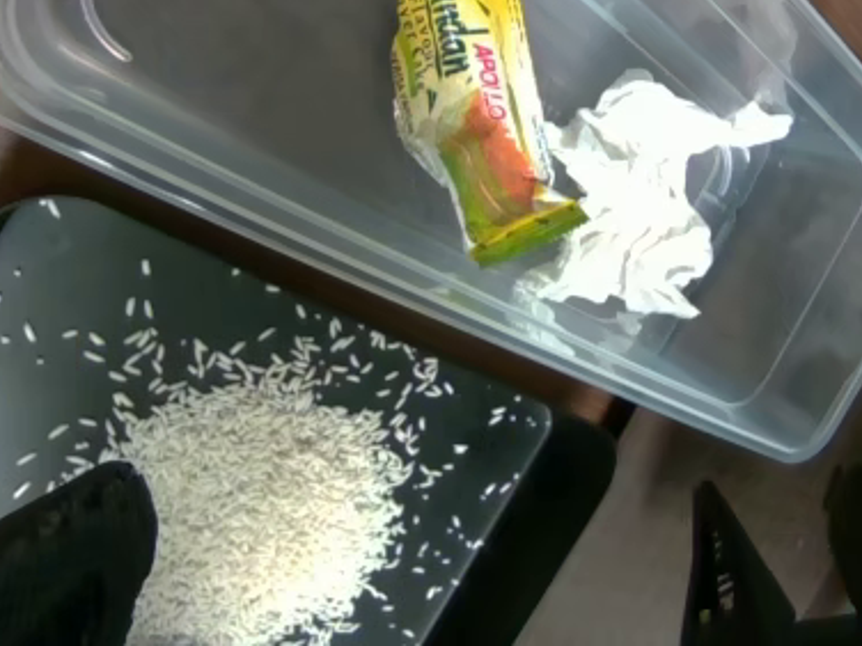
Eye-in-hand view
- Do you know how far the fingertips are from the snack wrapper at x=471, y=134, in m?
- 0.193 meters
